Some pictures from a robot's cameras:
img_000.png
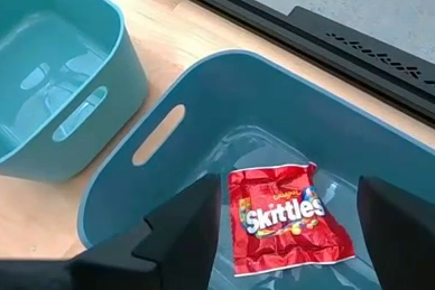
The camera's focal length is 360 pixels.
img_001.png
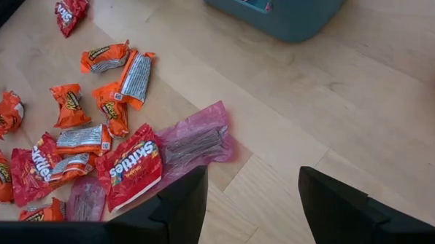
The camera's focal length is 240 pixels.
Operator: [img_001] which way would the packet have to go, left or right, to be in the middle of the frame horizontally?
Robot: Right.
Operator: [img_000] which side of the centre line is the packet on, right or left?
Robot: Right.
